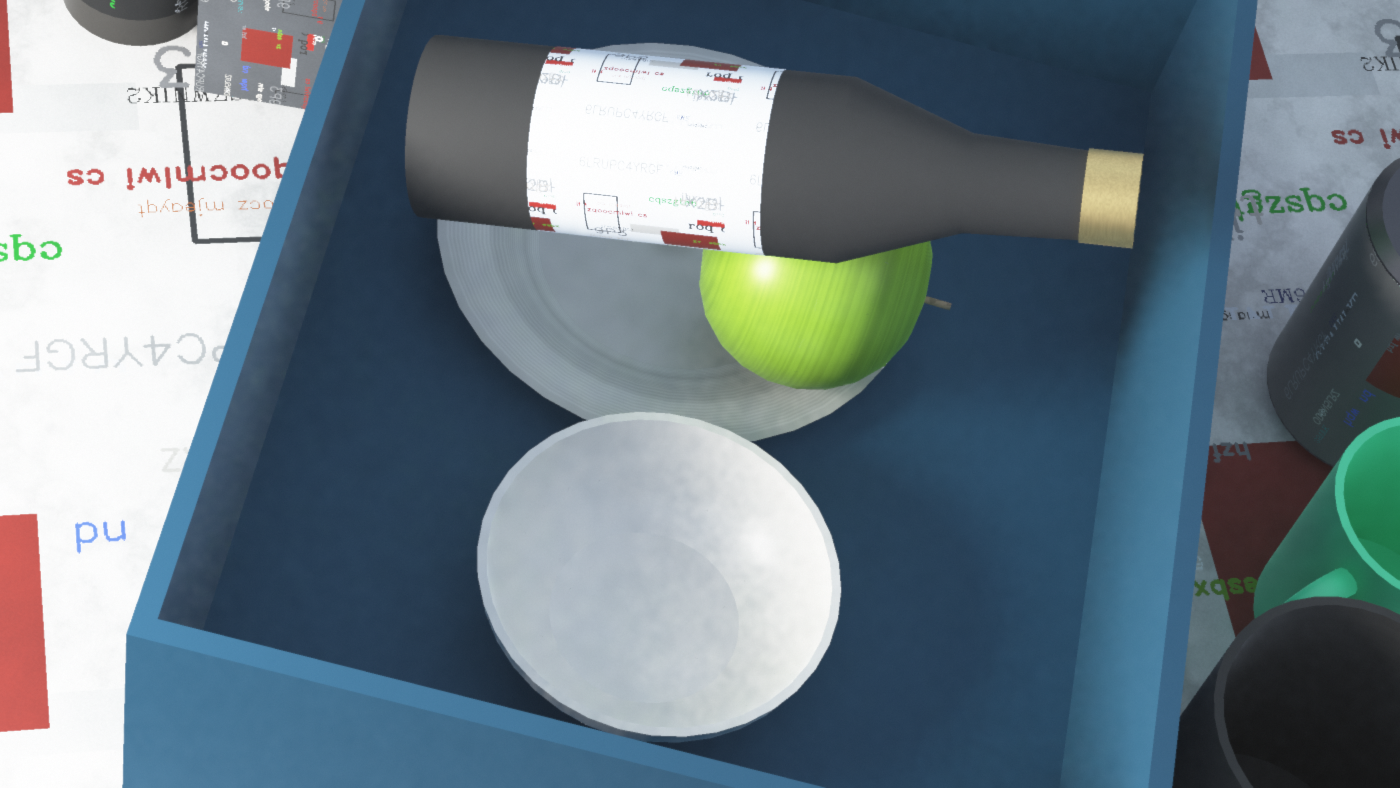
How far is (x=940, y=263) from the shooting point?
108.8 cm

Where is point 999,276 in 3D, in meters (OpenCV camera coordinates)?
(0.111, -0.043, 1.089)

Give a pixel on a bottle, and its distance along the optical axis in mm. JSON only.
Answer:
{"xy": [731, 157], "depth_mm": 922}

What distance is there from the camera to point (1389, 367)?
1015mm

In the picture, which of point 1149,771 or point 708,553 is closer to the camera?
point 1149,771

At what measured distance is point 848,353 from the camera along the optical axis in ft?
3.234

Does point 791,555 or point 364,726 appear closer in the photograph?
point 364,726

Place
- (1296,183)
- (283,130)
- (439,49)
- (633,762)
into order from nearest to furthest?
1. (633,762)
2. (439,49)
3. (283,130)
4. (1296,183)

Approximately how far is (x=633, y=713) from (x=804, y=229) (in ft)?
0.550

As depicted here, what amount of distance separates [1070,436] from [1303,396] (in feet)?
0.278

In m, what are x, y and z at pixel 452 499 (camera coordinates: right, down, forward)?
(-0.084, 0.036, 0.999)

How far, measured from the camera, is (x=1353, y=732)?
0.961m

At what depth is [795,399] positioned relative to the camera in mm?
1028

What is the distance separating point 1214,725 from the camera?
88.0 centimetres

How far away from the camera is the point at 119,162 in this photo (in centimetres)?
105.2

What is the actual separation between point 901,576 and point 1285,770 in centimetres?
14.5

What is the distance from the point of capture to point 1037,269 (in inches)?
43.07

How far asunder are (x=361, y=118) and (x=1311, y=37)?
15.46 inches
